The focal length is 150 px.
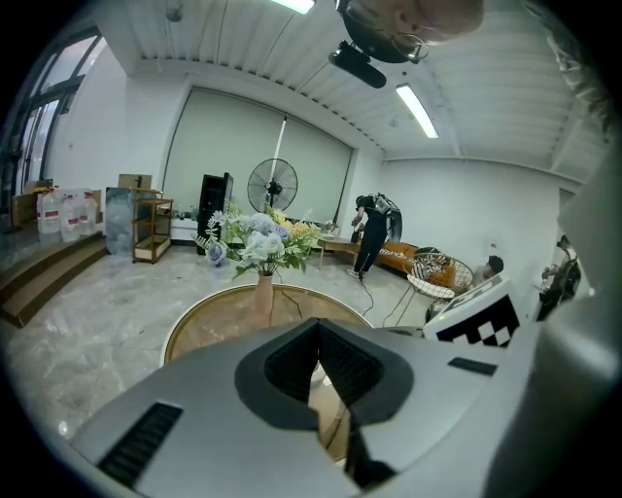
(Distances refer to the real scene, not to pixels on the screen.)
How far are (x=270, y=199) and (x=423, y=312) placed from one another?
7.795 feet

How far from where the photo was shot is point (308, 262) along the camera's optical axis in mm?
2340

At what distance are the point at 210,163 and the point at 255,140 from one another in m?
0.816

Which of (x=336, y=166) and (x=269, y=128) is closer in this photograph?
(x=269, y=128)

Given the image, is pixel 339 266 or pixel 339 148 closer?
pixel 339 266

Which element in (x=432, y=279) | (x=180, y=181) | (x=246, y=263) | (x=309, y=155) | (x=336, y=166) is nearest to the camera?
(x=246, y=263)

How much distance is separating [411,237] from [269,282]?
3345 millimetres

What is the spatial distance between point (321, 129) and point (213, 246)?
10.661 feet

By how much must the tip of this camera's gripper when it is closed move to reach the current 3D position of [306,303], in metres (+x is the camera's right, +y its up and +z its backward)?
(-0.026, -0.179, -0.472)

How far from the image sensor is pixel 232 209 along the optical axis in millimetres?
304

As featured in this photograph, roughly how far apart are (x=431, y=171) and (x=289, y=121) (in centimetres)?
304.7

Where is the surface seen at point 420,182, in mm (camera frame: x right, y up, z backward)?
(2386, 1432, -2600)

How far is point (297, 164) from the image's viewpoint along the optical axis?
8.283 feet

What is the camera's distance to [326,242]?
2.072 m

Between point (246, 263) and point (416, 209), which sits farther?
point (416, 209)

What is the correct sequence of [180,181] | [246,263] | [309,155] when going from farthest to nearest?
[309,155]
[180,181]
[246,263]

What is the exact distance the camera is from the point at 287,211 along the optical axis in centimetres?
271.1

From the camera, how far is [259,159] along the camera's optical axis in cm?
216.5

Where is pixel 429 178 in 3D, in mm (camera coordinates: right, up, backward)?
(2507, 1477, -2436)

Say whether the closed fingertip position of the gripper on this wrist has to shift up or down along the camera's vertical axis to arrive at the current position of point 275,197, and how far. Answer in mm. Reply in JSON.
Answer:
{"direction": "up", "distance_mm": 733}

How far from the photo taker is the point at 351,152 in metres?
3.017

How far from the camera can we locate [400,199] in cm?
299.6

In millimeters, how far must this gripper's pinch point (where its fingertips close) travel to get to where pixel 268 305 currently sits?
362

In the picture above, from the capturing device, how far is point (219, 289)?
1113 millimetres

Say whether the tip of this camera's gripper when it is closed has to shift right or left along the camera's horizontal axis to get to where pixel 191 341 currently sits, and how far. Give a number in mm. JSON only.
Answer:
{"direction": "left", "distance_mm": 316}

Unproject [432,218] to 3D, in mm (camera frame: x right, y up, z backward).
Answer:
(2468, 598, -2429)

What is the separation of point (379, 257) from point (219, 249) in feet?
9.774
